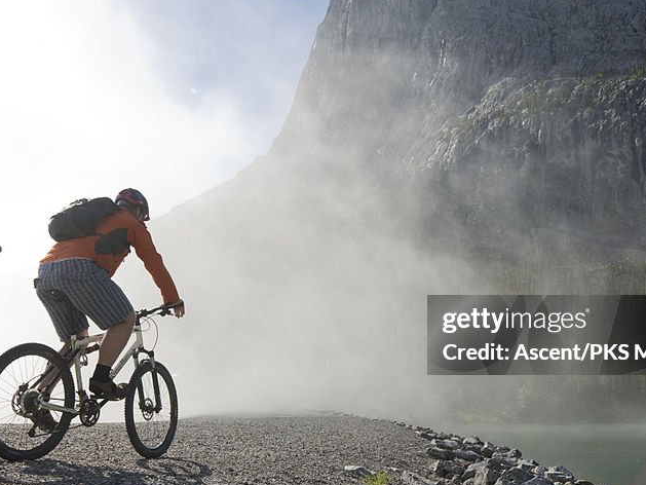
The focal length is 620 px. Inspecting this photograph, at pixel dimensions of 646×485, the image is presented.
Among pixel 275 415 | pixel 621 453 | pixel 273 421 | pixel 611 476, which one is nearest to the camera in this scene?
pixel 273 421

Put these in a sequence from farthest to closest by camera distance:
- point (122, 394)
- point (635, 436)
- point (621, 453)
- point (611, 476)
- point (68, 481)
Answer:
1. point (635, 436)
2. point (621, 453)
3. point (611, 476)
4. point (122, 394)
5. point (68, 481)

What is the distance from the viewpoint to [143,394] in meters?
9.27

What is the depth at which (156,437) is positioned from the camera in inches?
392

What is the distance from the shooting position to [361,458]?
46.8ft

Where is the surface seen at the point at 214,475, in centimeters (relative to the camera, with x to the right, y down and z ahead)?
(-157, 334, 920)

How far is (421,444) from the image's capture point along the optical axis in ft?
64.3

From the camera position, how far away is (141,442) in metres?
9.41

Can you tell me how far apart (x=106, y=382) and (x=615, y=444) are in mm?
61843

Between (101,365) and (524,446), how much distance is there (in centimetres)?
4912

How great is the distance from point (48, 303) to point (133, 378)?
1.63 metres

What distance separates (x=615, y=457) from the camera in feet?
150

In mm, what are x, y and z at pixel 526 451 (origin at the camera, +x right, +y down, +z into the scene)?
(14615, 14942, 45635)

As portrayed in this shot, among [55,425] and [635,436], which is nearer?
[55,425]

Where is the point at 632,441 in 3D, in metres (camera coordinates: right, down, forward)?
(31.46, 20.11, 64.52)

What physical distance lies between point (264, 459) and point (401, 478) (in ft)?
9.43

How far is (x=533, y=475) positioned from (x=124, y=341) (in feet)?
42.2

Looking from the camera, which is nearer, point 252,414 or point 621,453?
point 252,414

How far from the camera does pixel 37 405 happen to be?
7.53 meters

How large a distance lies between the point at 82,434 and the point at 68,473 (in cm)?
513

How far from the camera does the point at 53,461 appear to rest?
26.7 ft

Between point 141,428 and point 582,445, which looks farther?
point 582,445

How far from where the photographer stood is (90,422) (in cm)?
798
